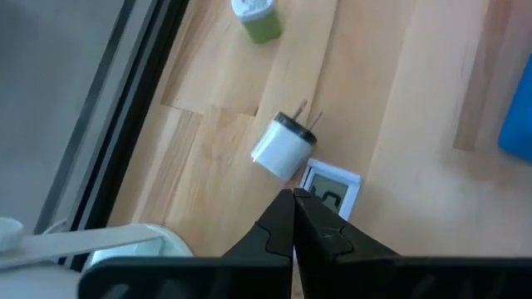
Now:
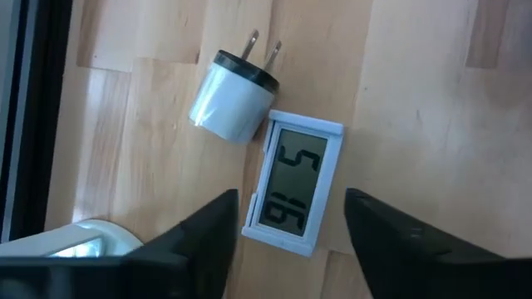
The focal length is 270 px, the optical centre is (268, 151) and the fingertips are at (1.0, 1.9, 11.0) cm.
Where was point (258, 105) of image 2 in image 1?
[302, 154]
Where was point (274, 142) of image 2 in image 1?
[309, 182]
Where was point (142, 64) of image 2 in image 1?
[213, 110]
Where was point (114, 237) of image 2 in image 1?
[170, 239]
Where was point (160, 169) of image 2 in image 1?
[213, 191]
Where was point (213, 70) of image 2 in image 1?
[272, 124]
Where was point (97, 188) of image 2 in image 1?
[157, 199]
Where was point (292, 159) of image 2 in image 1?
[320, 196]
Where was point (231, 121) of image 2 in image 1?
[281, 163]
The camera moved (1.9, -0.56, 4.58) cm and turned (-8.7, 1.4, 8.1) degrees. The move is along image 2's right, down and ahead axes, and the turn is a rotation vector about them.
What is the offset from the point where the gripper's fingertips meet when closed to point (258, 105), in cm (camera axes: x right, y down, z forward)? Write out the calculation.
Same point in image 1: (302, 154)
Lens distortion: small
Without the rotation = (302, 154) rotated by (8.7, -1.4, -8.1) degrees = (293, 109)
Disparity in x = 293 - 258 = 35 px
Pixels from centre = 293 - 268 = 25 px
Depth = (focal length × move right - pixels from centre × move ahead) / disparity = (270 × 1.9 - 25 × 4.58) / 35 = (513 - 114.5) / 35 = 398.5 / 35 = 11.4 cm
Right of the camera = (x - centre x) × depth / focal length = (258 - 268) × 11.4 / 270 = -0.4 cm
Down from the camera = (y - centre y) × depth / focal length = (105 - 151) × 11.4 / 270 = -1.9 cm
From the fingertips = (right, down, depth) - fingertips = (-0.4, -1.9, 11.4) - (1.0, 1.9, 11.0) = (-1.4, -3.8, 0.4) cm
Between the fingers? no
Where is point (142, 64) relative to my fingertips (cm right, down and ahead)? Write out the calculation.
Same point in image 1: (213, 110)
Lens distortion: small
Without the rotation = (213, 110) rotated by (8.7, -1.4, -8.1) degrees = (196, 76)
Disparity in x = 196 - 142 = 54 px
Pixels from centre = 196 - 268 = -72 px
Depth = (focal length × move right - pixels from centre × move ahead) / disparity = (270 × 1.9 - (-72) × 4.58) / 54 = (513 - (-329.76)) / 54 = 842.76 / 54 = 15.6 cm
Right of the camera = (x - centre x) × depth / focal length = (142 - 268) × 15.6 / 270 = -7.3 cm
Down from the camera = (y - centre y) × depth / focal length = (64 - 151) × 15.6 / 270 = -5.0 cm
From the fingertips = (right, down, depth) - fingertips = (-7.3, -5.0, 15.6) - (1.0, 1.9, 11.0) = (-8.3, -6.9, 4.6) cm
Between the fingers? no
